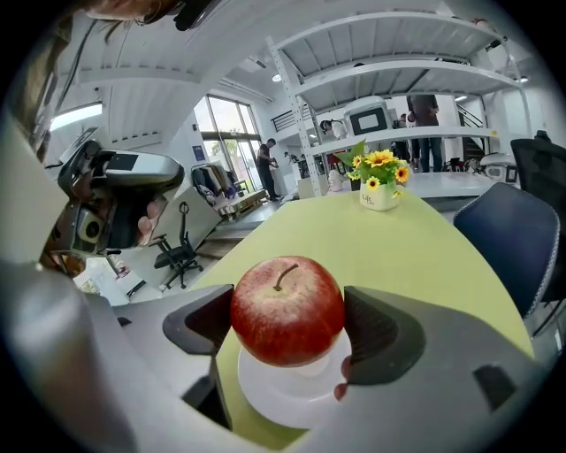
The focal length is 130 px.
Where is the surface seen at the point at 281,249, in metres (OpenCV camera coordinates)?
(-0.013, 0.063, 0.349)

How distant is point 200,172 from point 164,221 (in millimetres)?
1679

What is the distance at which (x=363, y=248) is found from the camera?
250mm

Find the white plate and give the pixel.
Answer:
(281, 401)

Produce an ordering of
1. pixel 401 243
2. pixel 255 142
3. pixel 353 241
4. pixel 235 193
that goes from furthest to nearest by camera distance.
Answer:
pixel 255 142 > pixel 235 193 > pixel 353 241 > pixel 401 243

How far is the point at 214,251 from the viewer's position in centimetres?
221.5

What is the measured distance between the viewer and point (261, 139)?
588.8 cm

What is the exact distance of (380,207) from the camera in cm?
34.8

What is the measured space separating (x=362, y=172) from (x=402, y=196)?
0.663 feet

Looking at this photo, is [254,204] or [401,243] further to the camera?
[254,204]

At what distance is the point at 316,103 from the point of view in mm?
912

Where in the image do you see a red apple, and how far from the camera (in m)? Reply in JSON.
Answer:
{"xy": [287, 310], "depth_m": 0.057}

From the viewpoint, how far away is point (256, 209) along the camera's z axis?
322.2 centimetres

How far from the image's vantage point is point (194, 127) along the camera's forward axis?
3099 millimetres

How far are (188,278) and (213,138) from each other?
4503 mm

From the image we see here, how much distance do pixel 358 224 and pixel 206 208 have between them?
3.282m

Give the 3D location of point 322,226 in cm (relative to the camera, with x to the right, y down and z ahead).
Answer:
(10.5, 0.5, 38.9)

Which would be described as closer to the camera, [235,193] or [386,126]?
[386,126]

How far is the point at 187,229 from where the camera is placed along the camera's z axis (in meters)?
2.391
